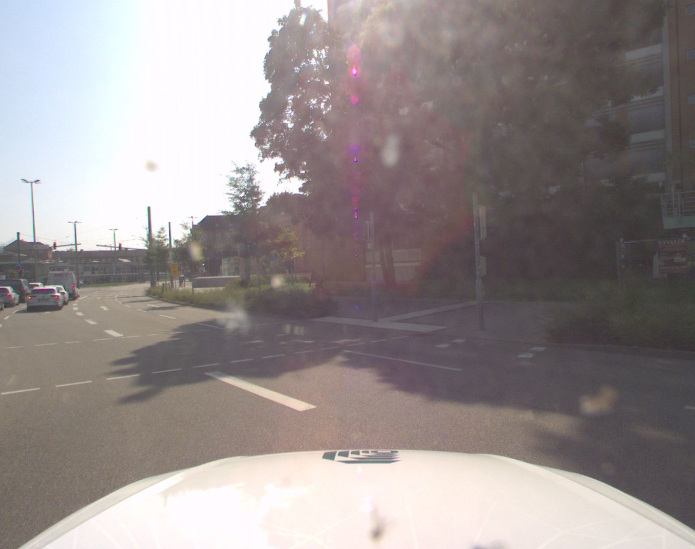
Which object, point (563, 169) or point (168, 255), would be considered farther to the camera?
point (168, 255)

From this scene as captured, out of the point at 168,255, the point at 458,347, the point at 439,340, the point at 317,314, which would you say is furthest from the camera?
the point at 168,255

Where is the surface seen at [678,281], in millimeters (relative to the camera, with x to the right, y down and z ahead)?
(11378, 231, 15749)

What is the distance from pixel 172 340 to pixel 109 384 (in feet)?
17.8

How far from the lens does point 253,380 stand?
7143 millimetres

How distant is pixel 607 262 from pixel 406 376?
2238 cm

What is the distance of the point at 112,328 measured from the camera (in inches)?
610

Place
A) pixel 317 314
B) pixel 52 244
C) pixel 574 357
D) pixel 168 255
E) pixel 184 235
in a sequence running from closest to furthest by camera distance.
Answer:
1. pixel 574 357
2. pixel 317 314
3. pixel 184 235
4. pixel 168 255
5. pixel 52 244

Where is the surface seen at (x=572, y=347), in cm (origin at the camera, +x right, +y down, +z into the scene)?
(445, 142, 910)

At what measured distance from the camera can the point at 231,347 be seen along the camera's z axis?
35.0 ft

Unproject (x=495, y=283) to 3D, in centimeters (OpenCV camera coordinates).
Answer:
(784, 45, 2437)

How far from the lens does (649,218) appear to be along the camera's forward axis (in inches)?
958

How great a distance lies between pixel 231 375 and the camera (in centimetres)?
746

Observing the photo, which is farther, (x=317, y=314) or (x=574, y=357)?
(x=317, y=314)

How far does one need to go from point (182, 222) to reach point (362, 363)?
26.1 metres

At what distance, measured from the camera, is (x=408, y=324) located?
13.7 meters

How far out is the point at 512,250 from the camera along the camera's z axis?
30.5 metres

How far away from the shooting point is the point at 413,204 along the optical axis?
21.3 meters

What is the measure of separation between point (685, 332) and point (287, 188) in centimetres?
2458

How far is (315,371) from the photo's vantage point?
7.65 m

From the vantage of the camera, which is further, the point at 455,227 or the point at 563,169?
the point at 455,227

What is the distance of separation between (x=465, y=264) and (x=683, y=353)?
28538mm

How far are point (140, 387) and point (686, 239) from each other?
1711cm
